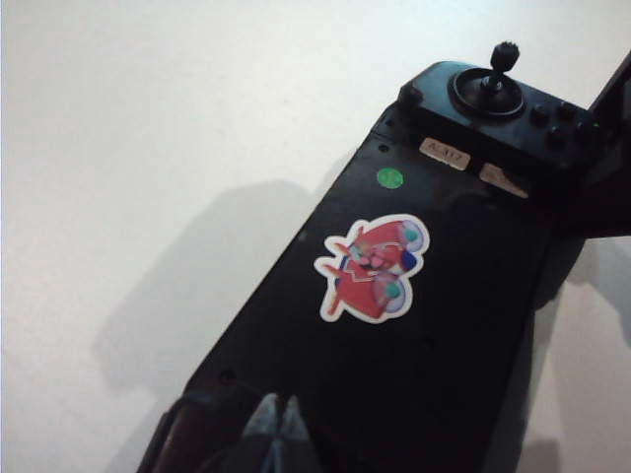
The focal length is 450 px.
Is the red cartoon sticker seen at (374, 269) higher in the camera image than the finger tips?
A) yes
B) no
A
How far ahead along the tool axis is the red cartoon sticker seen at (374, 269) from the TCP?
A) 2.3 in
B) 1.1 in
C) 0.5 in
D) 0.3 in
A
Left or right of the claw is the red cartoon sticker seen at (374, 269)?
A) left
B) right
B
